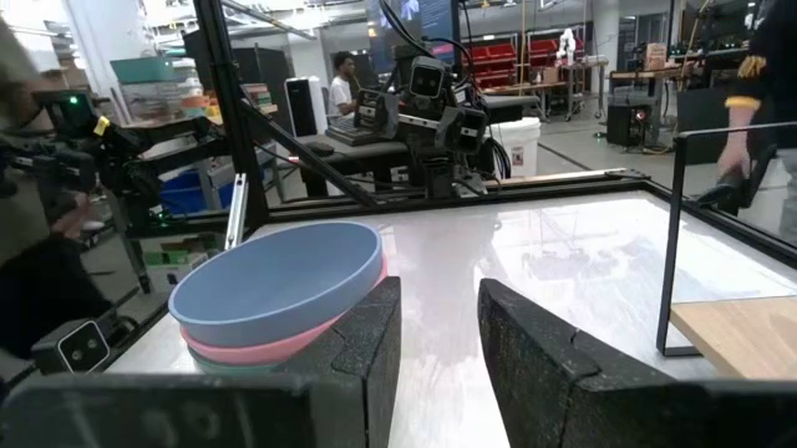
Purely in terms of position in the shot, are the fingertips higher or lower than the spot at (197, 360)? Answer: In the shot, the fingertips appear higher than the spot at (197, 360).
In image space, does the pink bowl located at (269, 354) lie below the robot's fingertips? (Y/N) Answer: Y.
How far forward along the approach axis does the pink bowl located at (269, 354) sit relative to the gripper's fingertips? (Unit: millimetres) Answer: Around 106 mm forward.
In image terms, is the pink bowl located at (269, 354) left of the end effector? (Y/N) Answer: Y
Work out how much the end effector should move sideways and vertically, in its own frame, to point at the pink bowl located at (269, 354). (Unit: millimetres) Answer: Move 92 mm left and 104 mm down.
